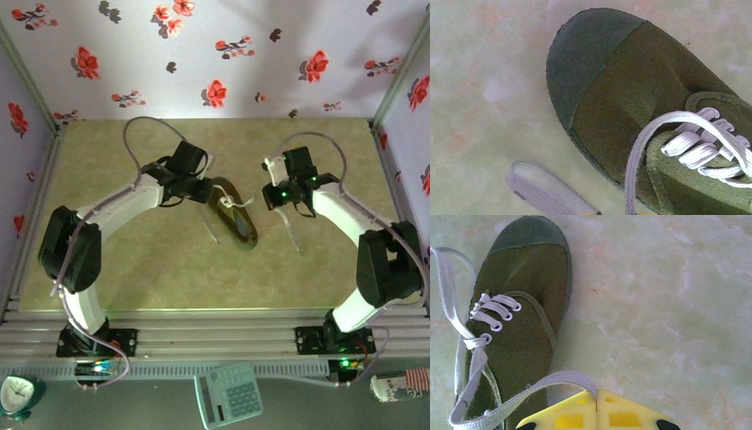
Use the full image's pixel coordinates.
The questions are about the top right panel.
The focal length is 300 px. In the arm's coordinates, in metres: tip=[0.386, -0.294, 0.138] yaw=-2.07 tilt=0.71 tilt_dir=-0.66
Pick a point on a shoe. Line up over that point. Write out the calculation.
Shoe: at (630, 86)
Spot straight below the gripper: (595, 189)
Error right in the image: about 0.017 m
Error up in the image: about 0.064 m
Image right, in the arm's axes = (cos(yaw), sin(yaw)) = (cos(-2.07), sin(-2.07)) = (-0.479, -0.878)
Image up, in the arm's axes = (-sin(yaw), cos(yaw)) = (0.878, -0.479)
Move = error right * image right + error up * image up = 0.017 * (-0.479, -0.878) + 0.064 * (0.878, -0.479) = (0.048, -0.046) m
New position = tip + move = (0.386, -0.294) + (0.048, -0.046) = (0.434, -0.340) m
Length of the move = sqrt(0.048^2 + (-0.046)^2) = 0.066 m
Lined up before moving (within 0.02 m)? 0.066 >= 0.02, so no
